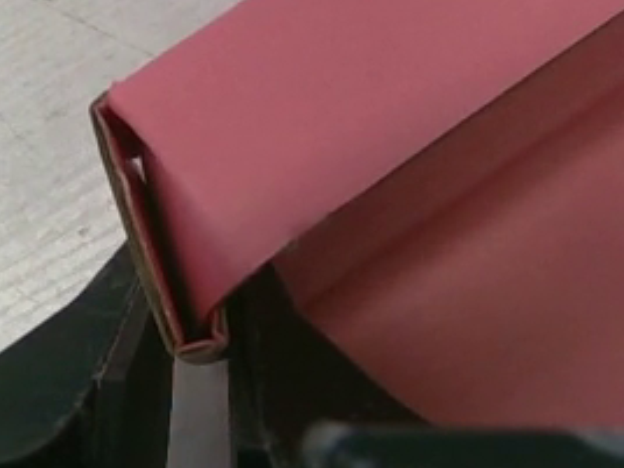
What's the spatial distance between the spot at pixel <182, 413> and the spot at pixel <131, 57>? Use cm. Answer in JSON.

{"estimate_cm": 6.4}

How far back from the lens is the spot at pixel <483, 357>? Use cm. Answer in JSON.

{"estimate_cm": 16.4}

Depth estimate for the spot at pixel <131, 57>, please. Use cm. Answer in JSON.

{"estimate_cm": 16.5}

If you stretched a string from the spot at pixel <529, 387> straight to the spot at pixel <576, 308>, how long would it be? Use cm. Answer in JSON.

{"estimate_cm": 1.6}

Looking at this photo, what's the depth of the spot at pixel <585, 192>? Use cm. Answer in JSON.

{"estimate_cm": 16.9}

Work out how far the spot at pixel <483, 357> is from the spot at pixel <585, 192>. Use cm. Answer in JSON.

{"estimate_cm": 3.5}

How far into the scene is the spot at pixel <529, 387>, counting from the camera? Use cm. Answer in JSON.

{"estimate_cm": 16.4}

